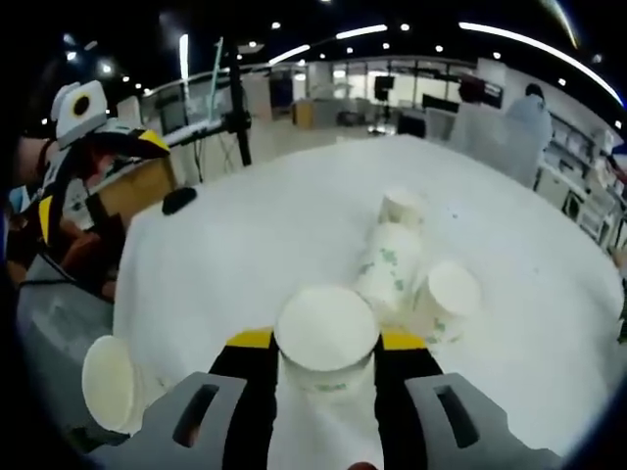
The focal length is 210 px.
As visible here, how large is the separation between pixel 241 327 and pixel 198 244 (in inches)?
6.96

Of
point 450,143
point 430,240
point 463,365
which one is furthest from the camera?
point 450,143

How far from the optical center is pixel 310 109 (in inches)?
162.22

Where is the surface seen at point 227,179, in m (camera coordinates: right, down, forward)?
(-0.254, -0.156, 0.492)

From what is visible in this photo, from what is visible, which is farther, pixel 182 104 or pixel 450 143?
pixel 182 104

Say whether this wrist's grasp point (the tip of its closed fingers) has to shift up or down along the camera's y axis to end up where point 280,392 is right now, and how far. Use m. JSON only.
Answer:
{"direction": "down", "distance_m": 0.077}

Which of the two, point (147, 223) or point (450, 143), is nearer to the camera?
point (147, 223)

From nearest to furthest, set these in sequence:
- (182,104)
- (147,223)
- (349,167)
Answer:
(147,223), (349,167), (182,104)

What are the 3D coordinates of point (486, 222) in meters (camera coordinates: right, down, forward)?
(0.329, -0.032, 0.328)

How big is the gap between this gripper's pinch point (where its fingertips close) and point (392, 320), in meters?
0.066

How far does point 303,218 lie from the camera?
0.338m

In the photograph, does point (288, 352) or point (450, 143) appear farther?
point (450, 143)

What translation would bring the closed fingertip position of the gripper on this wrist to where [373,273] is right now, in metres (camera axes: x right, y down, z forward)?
(0.032, -0.025, 0.049)

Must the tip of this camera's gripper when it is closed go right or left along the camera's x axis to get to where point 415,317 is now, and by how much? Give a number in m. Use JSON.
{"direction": "right", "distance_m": 0.058}

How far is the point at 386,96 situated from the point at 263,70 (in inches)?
127.83

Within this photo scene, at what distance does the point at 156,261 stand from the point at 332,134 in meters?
4.382

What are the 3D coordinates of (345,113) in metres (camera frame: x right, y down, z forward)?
(0.492, -2.921, 4.191)

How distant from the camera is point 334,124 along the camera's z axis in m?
4.366

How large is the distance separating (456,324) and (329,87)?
553.1cm

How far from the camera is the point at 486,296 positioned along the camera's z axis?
0.666 feet

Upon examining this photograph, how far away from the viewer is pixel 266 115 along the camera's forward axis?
4.591m

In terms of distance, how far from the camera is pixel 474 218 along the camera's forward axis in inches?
13.24

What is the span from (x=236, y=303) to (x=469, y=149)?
3.328 ft

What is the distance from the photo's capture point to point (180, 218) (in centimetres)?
35.7

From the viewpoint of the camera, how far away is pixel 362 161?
562 millimetres

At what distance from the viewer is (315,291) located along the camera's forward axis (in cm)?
10.7

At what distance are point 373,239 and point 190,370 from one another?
0.233 metres
